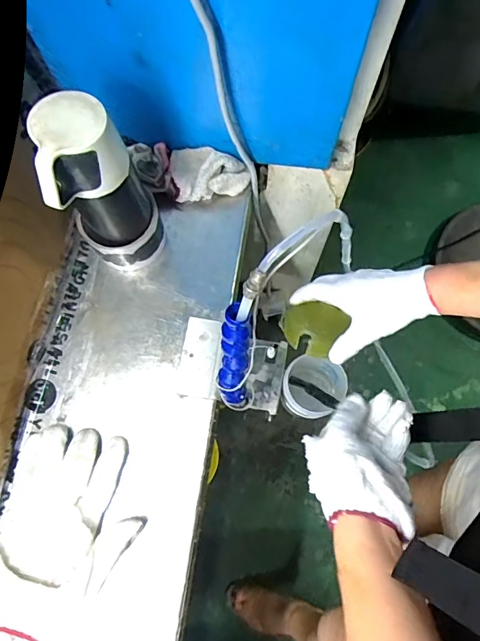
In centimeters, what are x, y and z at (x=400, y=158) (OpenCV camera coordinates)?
(48.0, -48.2, 132.5)

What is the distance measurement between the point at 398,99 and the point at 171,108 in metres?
1.063

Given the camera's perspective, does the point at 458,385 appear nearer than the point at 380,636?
No

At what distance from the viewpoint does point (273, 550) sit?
108.2 cm

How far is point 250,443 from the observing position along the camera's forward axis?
1.085m

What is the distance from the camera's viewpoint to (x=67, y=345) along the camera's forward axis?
1.592 ft

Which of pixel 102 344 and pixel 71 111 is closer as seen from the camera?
pixel 71 111

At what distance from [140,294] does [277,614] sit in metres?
0.826

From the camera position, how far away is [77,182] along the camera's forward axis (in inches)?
13.83

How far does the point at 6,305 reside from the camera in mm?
414

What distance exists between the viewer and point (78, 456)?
44.0 centimetres

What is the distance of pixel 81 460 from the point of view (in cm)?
43.9

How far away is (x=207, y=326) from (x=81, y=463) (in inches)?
7.35

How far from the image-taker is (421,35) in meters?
1.079

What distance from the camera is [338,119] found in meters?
0.444

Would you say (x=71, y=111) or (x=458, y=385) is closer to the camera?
(x=71, y=111)

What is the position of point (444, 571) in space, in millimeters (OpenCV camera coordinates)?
(133, 163, 290)

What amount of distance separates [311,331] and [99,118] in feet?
0.938

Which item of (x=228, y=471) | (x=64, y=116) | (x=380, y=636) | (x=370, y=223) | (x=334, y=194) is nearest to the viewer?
(x=380, y=636)

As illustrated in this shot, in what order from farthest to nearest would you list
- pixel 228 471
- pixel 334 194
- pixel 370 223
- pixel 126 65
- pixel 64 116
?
1. pixel 370 223
2. pixel 228 471
3. pixel 334 194
4. pixel 126 65
5. pixel 64 116

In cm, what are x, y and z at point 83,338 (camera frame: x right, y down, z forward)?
(-17.2, 2.0, 48.7)

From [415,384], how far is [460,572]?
896mm

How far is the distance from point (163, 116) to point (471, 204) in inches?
46.35
